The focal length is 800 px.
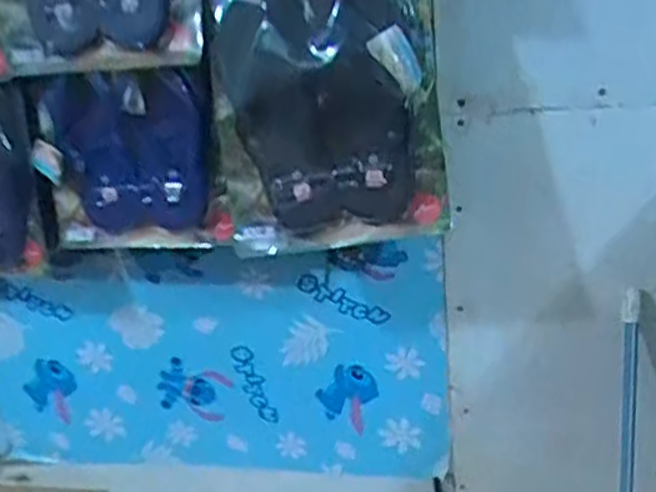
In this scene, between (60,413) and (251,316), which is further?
(60,413)

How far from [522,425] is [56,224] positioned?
0.682 m

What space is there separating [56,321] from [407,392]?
20.29 inches

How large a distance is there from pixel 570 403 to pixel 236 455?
19.72 inches

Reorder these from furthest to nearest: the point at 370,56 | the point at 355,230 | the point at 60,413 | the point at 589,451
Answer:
the point at 60,413, the point at 589,451, the point at 355,230, the point at 370,56

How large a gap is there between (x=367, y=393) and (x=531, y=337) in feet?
0.810

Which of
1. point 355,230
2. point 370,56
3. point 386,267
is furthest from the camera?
point 386,267

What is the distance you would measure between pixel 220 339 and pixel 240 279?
110 millimetres

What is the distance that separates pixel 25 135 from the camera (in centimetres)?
95.1

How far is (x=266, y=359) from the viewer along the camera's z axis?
114.2 centimetres

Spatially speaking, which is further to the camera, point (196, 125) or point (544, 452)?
point (544, 452)

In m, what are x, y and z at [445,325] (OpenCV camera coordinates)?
(0.152, 0.103, 1.039)

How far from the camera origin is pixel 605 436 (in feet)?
3.658

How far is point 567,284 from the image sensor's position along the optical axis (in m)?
1.014

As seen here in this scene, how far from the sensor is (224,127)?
86.8 cm

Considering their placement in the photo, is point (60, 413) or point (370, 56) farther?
point (60, 413)

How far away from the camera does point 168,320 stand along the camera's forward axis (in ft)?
3.731

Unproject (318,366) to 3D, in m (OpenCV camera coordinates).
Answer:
(-0.014, 0.170, 1.130)

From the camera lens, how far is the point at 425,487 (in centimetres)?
119.8

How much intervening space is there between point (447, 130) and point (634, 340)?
36.5 cm

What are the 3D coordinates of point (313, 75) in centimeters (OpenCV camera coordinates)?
(-1.5, -16.8, 78.9)

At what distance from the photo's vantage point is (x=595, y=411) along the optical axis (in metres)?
1.090

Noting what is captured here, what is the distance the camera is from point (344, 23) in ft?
2.534
